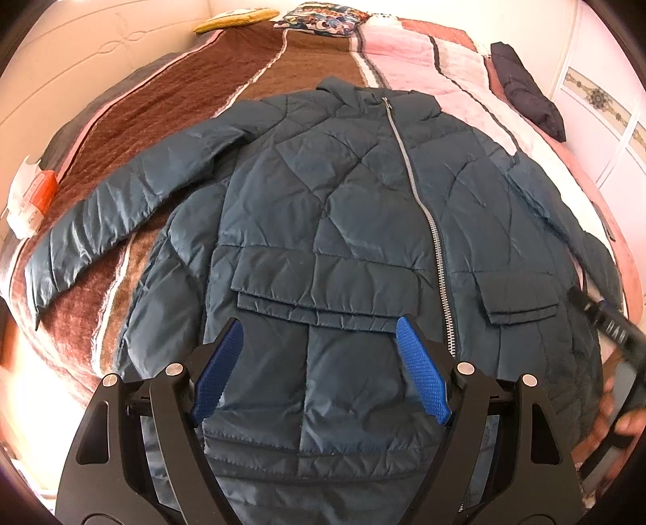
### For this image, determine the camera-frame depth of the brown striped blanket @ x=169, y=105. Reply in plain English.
It's 40.1 cm away.

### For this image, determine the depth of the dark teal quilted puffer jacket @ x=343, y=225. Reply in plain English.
It's 21.8 cm away.

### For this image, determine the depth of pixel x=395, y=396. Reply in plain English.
It's 15.4 cm away.

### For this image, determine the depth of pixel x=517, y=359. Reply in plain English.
It's 16.0 cm away.

